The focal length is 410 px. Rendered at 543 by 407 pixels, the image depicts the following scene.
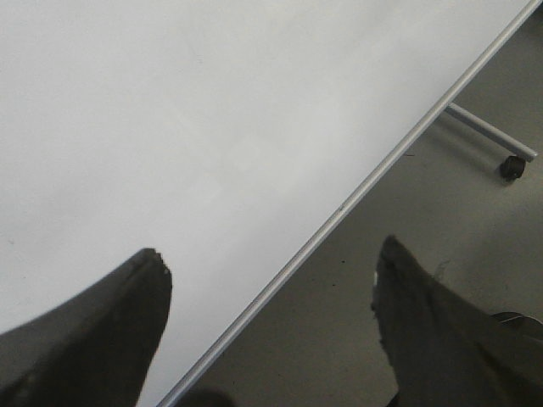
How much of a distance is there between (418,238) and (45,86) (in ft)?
3.424

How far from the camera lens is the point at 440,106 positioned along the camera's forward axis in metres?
0.520

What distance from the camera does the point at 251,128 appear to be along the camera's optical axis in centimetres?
38.2

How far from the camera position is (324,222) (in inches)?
18.64

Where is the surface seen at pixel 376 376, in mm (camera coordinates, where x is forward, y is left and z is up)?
(1003, -249, -460)

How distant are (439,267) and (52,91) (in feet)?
3.424

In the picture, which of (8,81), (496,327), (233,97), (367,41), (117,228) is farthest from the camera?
(367,41)

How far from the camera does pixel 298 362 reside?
3.426 feet

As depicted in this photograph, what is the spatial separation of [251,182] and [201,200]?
5.3 cm

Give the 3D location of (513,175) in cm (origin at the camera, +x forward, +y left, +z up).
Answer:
(117.0, -67.3, 2.7)

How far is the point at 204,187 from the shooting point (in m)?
0.373

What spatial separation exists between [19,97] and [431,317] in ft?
0.932

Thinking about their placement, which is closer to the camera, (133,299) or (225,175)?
(133,299)

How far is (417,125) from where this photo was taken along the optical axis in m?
0.511

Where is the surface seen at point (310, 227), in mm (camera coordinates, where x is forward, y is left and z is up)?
(463, -42, -48)

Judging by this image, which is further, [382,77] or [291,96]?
[382,77]

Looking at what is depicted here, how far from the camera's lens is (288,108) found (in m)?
0.398

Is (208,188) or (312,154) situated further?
(312,154)

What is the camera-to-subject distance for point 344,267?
3.718ft

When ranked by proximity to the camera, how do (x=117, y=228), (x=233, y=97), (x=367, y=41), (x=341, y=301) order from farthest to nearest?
1. (x=341, y=301)
2. (x=367, y=41)
3. (x=233, y=97)
4. (x=117, y=228)

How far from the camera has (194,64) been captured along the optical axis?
33.4cm

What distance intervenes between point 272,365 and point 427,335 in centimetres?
105.1

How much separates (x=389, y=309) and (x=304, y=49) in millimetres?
322
